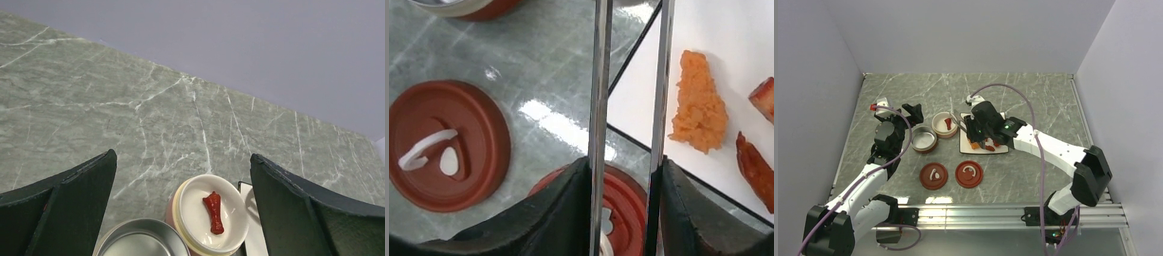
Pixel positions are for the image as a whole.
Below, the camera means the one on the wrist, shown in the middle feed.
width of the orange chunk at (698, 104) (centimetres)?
About 3.4 cm
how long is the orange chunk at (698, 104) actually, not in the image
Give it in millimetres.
About 61 mm
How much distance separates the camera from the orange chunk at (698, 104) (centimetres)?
About 25.2 cm
